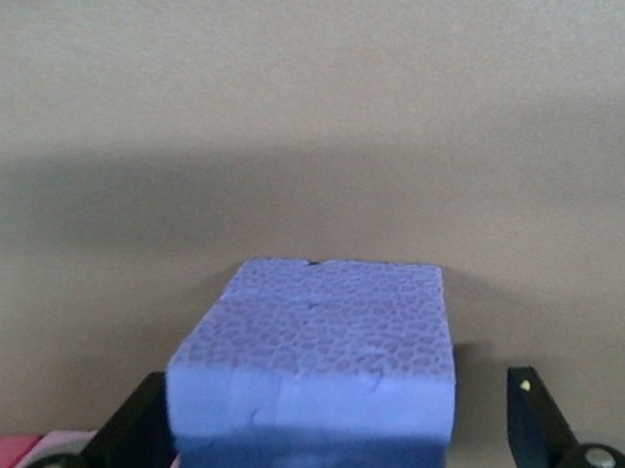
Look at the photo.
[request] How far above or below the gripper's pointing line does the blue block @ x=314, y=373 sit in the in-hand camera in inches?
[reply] The blue block @ x=314, y=373 is 1.1 in up.
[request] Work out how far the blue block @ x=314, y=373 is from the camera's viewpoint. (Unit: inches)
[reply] Maybe 4.2 in.
